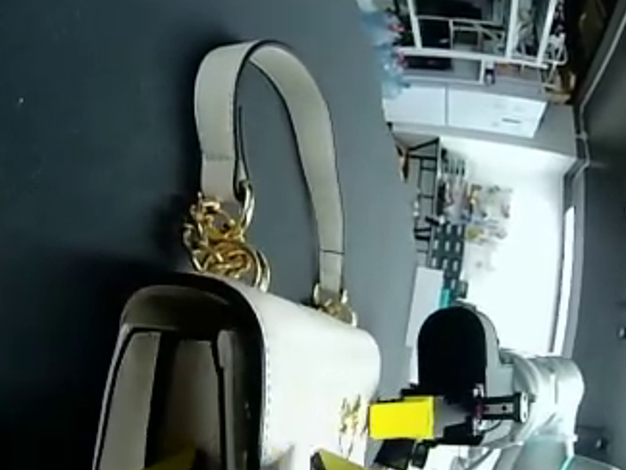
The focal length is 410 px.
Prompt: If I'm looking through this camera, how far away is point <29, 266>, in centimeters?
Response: about 7.8cm

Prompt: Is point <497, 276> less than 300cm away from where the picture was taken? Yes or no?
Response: no

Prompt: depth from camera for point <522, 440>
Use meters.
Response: about 0.341m

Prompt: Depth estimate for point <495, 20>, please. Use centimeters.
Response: about 312.7cm

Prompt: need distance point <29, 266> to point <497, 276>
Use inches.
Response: about 219.2in

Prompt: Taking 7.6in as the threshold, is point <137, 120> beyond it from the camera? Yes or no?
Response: no

